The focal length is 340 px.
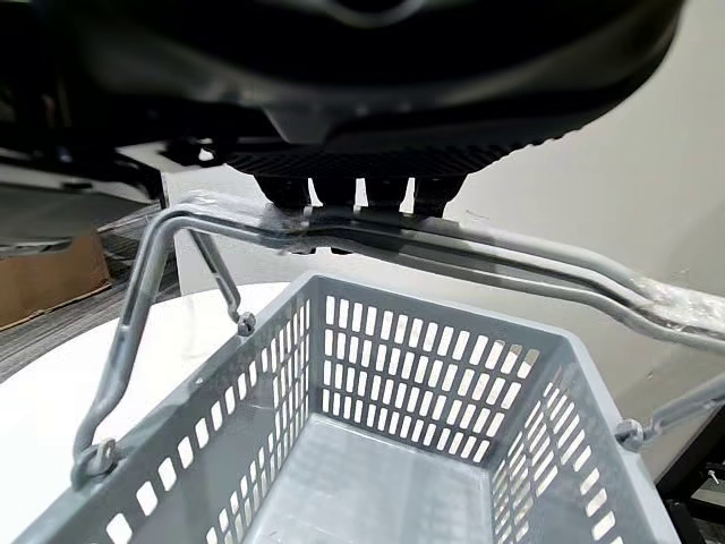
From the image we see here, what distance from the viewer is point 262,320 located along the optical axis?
0.759 ft

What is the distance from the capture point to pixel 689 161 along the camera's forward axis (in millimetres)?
487

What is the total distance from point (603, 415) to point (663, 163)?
1.623 ft

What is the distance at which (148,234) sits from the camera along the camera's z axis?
0.12 metres

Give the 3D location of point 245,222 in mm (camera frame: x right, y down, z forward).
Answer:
(-34, -18, 101)

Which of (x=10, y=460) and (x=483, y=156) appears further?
(x=10, y=460)

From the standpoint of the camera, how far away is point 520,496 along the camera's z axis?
0.875ft

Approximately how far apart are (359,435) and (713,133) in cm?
62.5

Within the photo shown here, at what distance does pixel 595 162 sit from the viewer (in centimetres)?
51.5

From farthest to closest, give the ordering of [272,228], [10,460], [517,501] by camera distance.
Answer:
[10,460] → [517,501] → [272,228]

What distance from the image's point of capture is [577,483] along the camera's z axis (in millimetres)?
199

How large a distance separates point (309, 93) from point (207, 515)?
24.4 cm

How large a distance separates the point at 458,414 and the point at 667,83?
0.53 meters

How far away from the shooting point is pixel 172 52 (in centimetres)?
4.3

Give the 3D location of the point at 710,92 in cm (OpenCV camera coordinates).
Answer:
(47.3, -25.8, 45.2)

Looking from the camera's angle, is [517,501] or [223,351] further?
[517,501]

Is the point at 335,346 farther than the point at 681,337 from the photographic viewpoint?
Yes

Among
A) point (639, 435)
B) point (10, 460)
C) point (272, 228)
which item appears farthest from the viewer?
point (10, 460)

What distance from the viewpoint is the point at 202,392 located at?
174 millimetres

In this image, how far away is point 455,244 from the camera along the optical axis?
104 millimetres

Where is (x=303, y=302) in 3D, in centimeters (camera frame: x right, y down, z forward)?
(-4.9, 1.6, 28.8)

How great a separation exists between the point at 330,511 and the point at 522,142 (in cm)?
35.1

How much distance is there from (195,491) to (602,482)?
215mm
